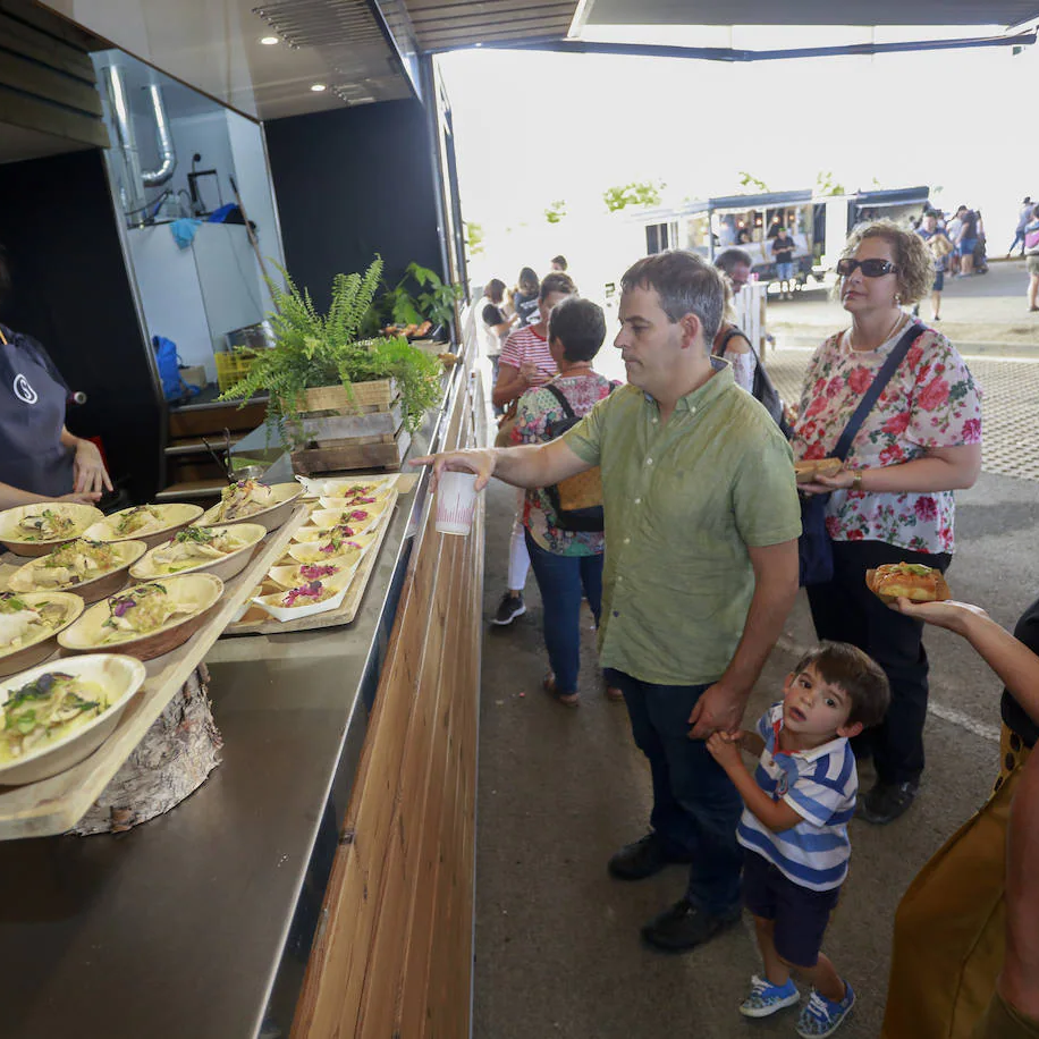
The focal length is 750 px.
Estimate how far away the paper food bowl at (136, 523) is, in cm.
174.8
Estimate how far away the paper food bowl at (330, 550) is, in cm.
197.0
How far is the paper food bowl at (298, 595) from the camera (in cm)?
166.5
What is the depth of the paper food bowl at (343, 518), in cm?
221.6
